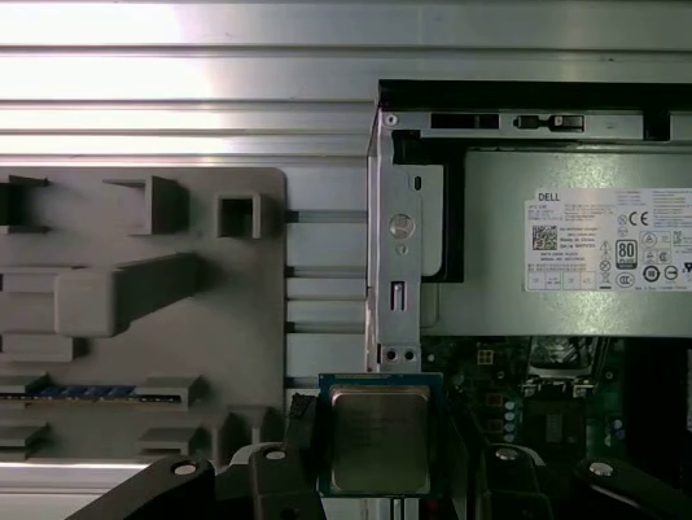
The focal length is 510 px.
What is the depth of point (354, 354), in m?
0.37
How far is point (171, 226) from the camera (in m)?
0.35
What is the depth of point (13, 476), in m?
0.37
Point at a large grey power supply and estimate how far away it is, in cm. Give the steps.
Pixel: (565, 209)
Endpoints: (564, 335), (566, 83)
Apparent size = sqrt((566 - 564)^2 + (335 - 83)^2) = 252 px
Physical size ≈ 10.1 cm
Depth = focal length * physical size / apparent size = 510 * 10.1 / 252 = 20.4 cm
